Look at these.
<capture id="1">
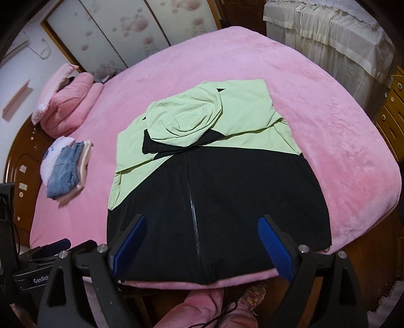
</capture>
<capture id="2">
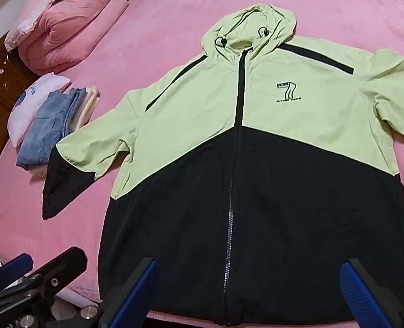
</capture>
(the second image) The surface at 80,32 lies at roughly 45.3 inches from the camera.
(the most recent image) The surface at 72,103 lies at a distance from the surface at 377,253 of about 34.2 inches.
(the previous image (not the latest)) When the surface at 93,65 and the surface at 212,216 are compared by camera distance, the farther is the surface at 93,65.
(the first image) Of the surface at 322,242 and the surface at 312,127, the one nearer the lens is the surface at 322,242.
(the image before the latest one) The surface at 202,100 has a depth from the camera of 19.6 inches.
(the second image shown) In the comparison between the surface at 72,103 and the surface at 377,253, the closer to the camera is the surface at 377,253.
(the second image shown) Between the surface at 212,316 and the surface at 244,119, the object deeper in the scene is the surface at 244,119.
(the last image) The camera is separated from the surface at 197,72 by 23.1 inches.
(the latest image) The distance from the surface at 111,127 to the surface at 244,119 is 14.1 inches.
